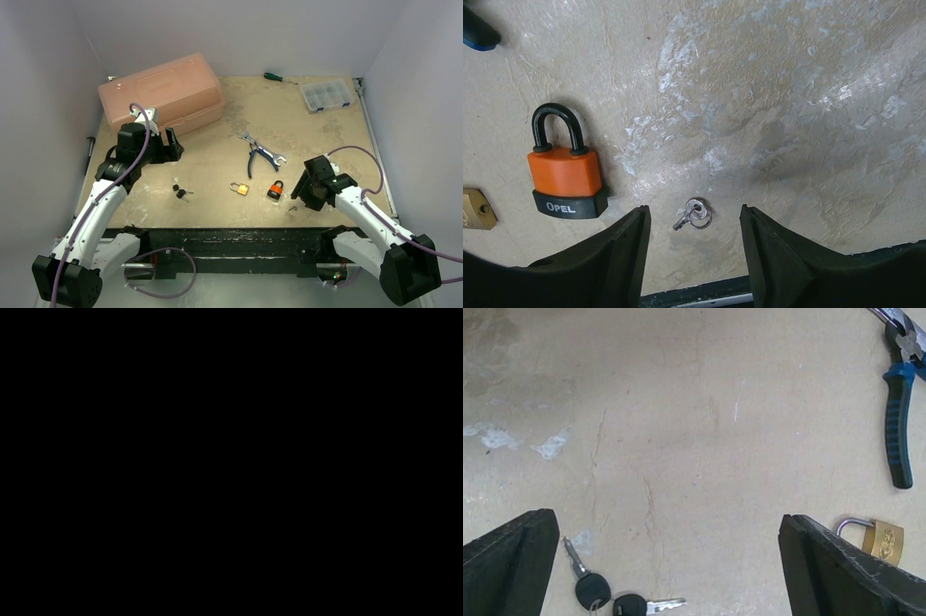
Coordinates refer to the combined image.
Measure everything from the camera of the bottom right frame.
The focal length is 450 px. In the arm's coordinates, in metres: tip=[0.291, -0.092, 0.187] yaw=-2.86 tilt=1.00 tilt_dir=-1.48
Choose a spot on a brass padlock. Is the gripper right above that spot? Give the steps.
Brass padlock: pixel (879, 538)
Going straight down, the gripper lands at: (603, 514)
Offset right in the image ≈ 0.230 m
Offset up in the image ≈ -0.020 m
Image right, in the arm's axes = (cos(yaw), sin(yaw)) = (cos(-2.86), sin(-2.86)) = (-0.961, -0.278)
Image up, in the arm's axes = (-sin(yaw), cos(yaw)) = (0.278, -0.961)
Move = offset right * image right + offset up * image up = 0.230 * (-0.961, -0.278) + (-0.020) * (0.278, -0.961) = (-0.227, -0.045) m
New position = tip + move = (0.291, -0.092) + (-0.227, -0.045) = (0.064, -0.137) m
Distance to move = sqrt((-0.227)^2 + (-0.045)^2) = 0.231 m
Lined up (within 0.02 m)? 0.231 >= 0.02, so no
